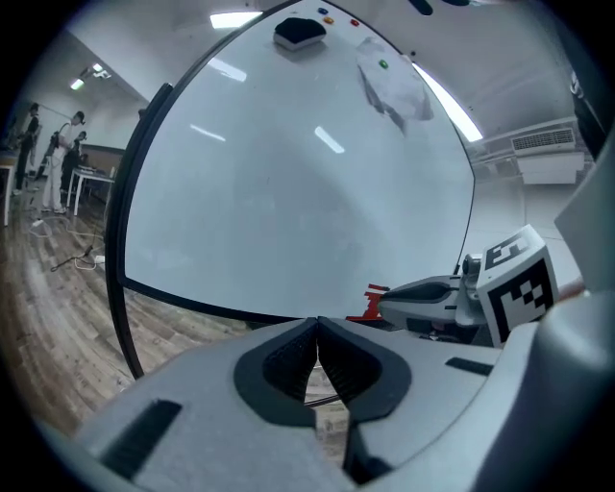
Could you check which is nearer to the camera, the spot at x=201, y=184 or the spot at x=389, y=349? the spot at x=389, y=349
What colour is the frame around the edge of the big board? Black
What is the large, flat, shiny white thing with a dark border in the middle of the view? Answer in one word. Whiteboard
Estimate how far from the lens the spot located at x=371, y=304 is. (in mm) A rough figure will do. 340 mm
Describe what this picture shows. A fisheye view from a gripper facing a blank whiteboard with an eraser, small magnets and a crumpled white cloth or paper on it, with another gripper to the right and people standing in the room behind.
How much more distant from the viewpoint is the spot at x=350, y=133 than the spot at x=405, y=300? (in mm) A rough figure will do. 71 mm
